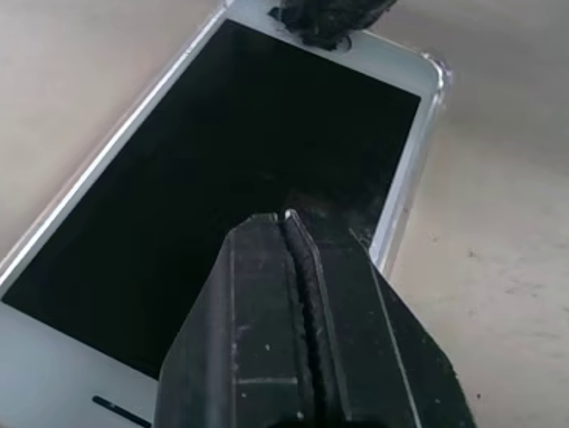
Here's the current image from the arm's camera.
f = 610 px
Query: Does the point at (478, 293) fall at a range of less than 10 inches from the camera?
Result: Yes
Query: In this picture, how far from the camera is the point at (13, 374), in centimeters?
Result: ~9.1 centimeters
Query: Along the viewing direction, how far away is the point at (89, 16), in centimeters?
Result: ~14.7 centimeters
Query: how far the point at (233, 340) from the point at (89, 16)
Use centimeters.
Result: ~11.2 centimeters
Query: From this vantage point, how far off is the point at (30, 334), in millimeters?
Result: ~96 millimeters
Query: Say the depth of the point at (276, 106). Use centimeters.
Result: ~13.7 centimeters
